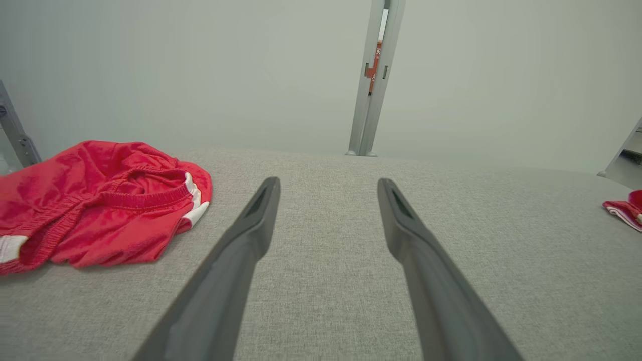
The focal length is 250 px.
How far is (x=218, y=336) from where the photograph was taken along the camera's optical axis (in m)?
0.055

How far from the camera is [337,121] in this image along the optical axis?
0.730m

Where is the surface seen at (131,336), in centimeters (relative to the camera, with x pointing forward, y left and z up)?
(16.7, 13.6, -11.9)

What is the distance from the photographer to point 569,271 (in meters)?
0.249

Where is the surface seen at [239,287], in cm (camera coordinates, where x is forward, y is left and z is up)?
(6.6, 2.2, -3.2)

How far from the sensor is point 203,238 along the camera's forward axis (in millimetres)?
247

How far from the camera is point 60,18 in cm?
55.4

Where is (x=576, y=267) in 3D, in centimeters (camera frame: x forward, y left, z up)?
(25.4, -28.2, -10.7)

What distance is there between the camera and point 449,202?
1.106 ft

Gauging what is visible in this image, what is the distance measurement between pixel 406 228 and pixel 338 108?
0.665m

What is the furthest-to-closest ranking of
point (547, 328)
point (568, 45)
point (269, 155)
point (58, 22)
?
point (568, 45) → point (58, 22) → point (269, 155) → point (547, 328)

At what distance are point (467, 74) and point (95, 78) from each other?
3.358ft

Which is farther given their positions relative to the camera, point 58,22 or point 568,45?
point 568,45

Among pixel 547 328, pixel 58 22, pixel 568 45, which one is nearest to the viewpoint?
pixel 547 328

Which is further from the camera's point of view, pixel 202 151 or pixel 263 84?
pixel 263 84

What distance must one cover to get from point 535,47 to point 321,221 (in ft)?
2.668

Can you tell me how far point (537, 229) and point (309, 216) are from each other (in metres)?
0.294

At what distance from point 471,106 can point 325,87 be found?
44.5 cm

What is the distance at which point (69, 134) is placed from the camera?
70.0 cm

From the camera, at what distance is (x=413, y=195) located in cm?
34.4

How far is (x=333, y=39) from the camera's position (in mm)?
622

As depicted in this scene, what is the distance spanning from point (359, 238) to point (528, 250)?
196 millimetres

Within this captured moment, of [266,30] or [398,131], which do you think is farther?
[398,131]
